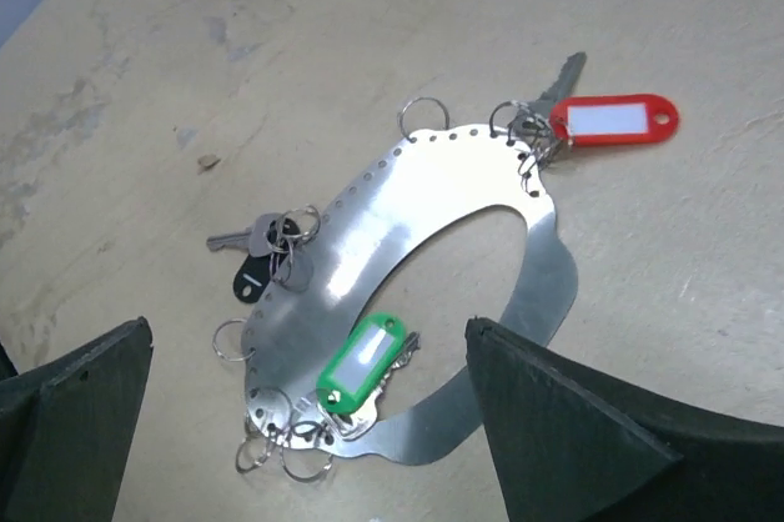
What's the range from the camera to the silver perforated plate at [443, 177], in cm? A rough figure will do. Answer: The silver perforated plate at [443, 177] sits about 25 cm away.
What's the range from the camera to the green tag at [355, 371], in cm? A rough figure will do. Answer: The green tag at [355, 371] sits about 22 cm away.
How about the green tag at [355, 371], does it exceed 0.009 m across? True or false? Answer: True
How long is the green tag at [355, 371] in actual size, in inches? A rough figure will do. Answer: I'd say 2 in.
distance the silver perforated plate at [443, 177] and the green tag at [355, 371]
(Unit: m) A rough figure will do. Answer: They're about 0.10 m apart.
